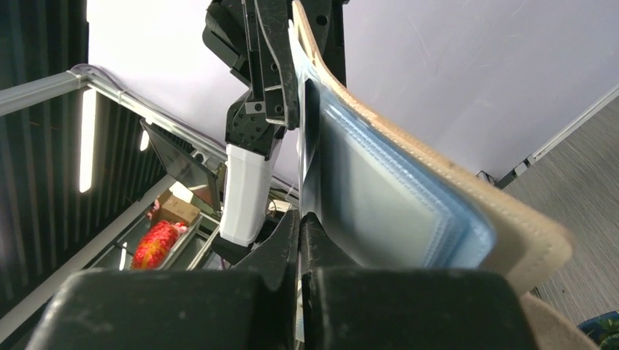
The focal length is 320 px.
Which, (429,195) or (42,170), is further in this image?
(42,170)

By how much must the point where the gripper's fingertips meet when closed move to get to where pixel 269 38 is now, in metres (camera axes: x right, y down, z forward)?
(-0.020, -0.107, 0.049)

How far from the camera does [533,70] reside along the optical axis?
55.1 cm

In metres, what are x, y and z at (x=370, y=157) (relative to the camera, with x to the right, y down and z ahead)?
(0.023, -0.008, 0.110)

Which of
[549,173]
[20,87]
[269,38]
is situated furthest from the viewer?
[20,87]

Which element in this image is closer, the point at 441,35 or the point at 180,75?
the point at 441,35

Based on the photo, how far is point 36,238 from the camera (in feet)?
9.652

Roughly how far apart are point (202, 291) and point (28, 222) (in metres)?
3.658

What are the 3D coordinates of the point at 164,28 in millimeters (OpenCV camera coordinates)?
(-300, -320, 666)

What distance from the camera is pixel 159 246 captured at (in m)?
3.746

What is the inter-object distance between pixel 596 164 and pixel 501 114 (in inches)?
7.99

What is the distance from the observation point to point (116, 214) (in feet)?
13.400

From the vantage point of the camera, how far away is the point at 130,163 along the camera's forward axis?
3800 millimetres

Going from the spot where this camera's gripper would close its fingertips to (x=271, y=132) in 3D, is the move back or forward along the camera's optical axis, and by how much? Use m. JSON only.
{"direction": "forward", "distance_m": 0.196}

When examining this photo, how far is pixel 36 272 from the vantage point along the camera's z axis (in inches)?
123.97

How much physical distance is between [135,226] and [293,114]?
463.2 cm

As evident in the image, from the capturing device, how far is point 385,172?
0.105m

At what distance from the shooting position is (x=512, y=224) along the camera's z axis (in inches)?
2.90

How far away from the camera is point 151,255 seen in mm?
3628

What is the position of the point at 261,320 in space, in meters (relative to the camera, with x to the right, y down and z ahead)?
(-0.006, 0.019, 0.043)

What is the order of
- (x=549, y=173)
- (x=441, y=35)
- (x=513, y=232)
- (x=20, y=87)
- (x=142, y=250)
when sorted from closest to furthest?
(x=513, y=232), (x=549, y=173), (x=441, y=35), (x=20, y=87), (x=142, y=250)

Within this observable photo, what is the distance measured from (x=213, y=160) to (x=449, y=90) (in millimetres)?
561

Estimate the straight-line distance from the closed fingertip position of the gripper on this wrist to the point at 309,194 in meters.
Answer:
0.016

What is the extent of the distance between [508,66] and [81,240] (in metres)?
4.386

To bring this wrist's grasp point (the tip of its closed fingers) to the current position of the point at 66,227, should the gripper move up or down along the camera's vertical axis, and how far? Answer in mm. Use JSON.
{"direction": "down", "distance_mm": 488}

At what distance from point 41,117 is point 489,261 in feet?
10.090

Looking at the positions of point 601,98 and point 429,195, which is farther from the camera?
point 601,98
